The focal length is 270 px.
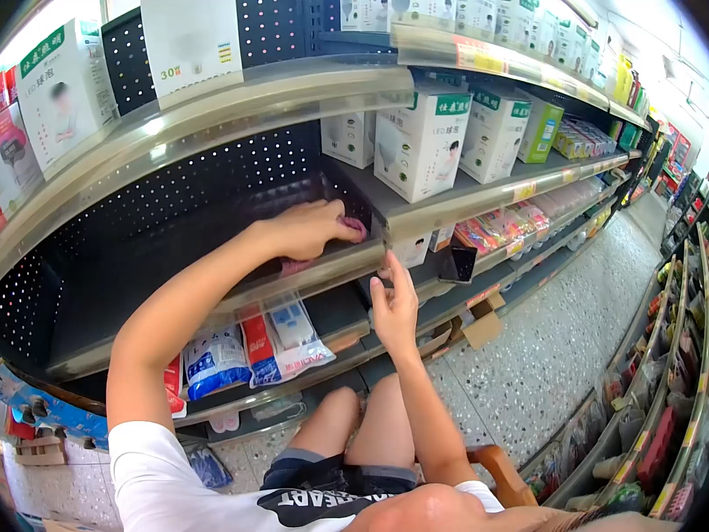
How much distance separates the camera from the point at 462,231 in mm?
695

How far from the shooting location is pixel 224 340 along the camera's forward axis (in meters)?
0.50

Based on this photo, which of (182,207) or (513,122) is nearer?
(513,122)

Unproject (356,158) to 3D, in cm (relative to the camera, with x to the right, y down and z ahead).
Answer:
(0.4, -19.2, 46.1)

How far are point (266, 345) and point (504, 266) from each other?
922 millimetres

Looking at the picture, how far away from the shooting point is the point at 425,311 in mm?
901

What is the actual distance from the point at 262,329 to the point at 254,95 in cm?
45.6

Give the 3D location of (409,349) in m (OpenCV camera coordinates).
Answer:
(0.077, 0.117, 0.366)

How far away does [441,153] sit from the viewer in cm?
35.1

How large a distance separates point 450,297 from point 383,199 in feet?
1.95

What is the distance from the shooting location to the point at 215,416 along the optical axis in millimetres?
861

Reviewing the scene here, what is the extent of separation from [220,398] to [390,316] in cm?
59.9

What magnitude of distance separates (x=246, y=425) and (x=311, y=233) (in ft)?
3.14

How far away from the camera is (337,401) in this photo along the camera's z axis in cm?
71.2

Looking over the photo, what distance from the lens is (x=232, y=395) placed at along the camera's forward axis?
0.67 m

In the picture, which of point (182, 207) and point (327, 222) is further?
point (182, 207)

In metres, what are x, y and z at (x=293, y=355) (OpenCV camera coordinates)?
(-0.120, 0.176, 0.504)

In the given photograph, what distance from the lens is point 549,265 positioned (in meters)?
1.42

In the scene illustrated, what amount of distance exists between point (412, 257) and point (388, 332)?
273mm

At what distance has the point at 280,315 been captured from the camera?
1.853 ft
